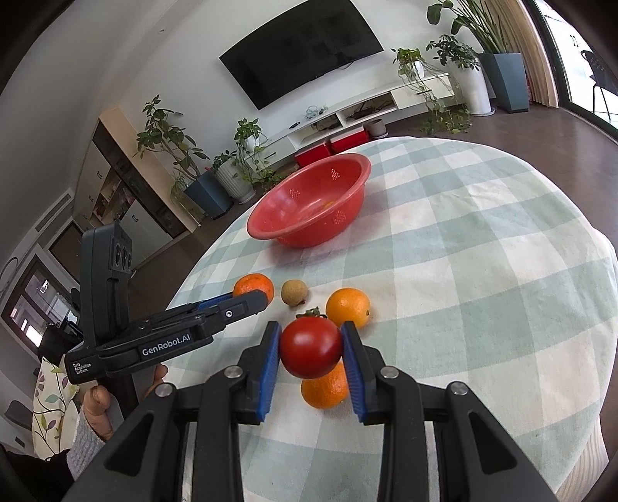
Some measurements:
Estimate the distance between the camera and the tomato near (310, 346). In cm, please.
10 centimetres
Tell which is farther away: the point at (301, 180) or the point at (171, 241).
The point at (171, 241)
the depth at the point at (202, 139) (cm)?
221 centimetres
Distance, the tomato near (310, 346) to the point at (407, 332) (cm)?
10 centimetres
